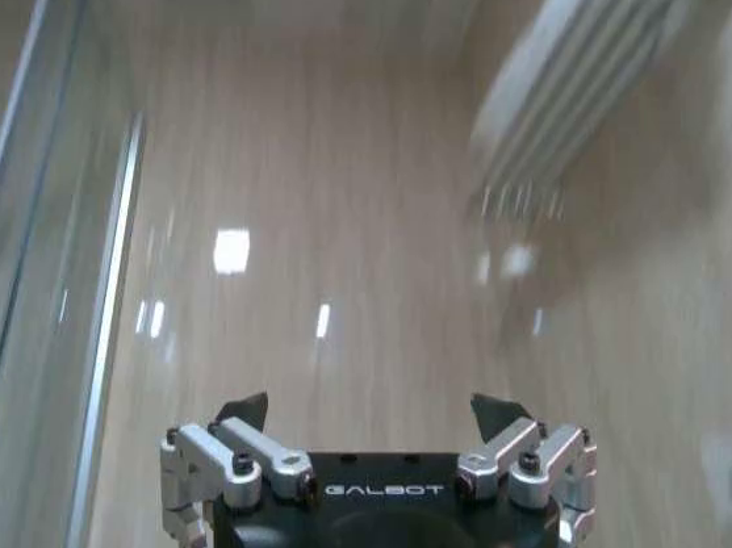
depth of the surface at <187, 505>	150 mm
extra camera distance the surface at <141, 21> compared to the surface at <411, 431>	251 mm
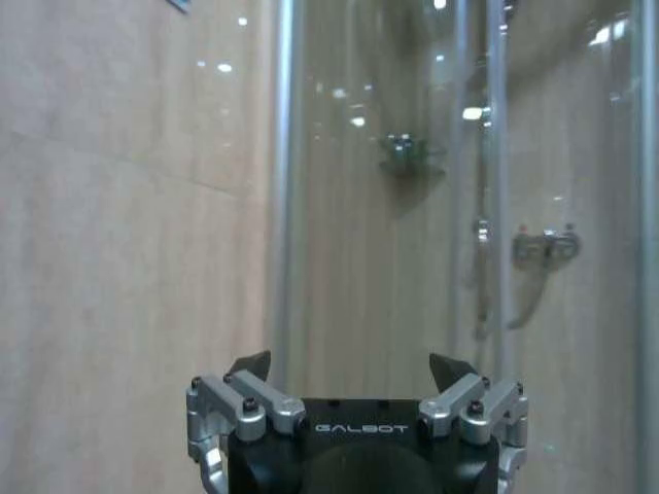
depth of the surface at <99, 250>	465 mm
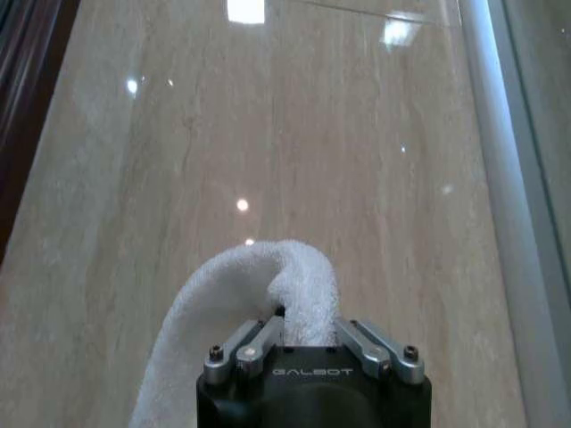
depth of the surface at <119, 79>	331 mm
